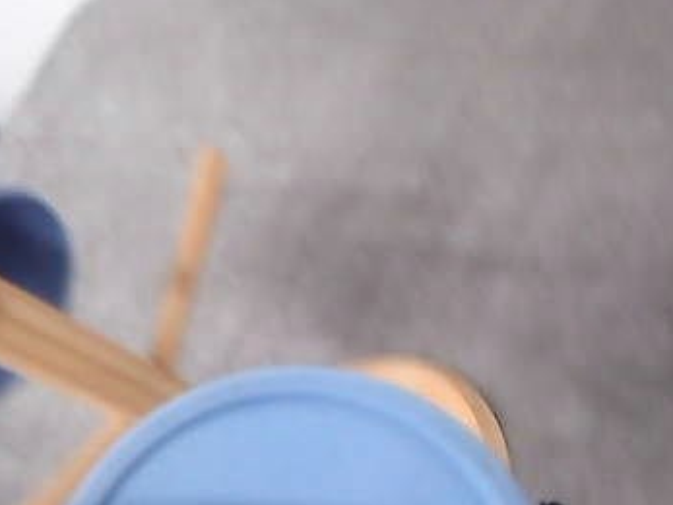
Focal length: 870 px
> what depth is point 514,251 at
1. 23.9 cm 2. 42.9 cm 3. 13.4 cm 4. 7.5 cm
2
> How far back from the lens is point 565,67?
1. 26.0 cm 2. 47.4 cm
2
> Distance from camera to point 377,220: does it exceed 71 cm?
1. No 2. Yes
1
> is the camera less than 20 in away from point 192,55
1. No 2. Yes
1
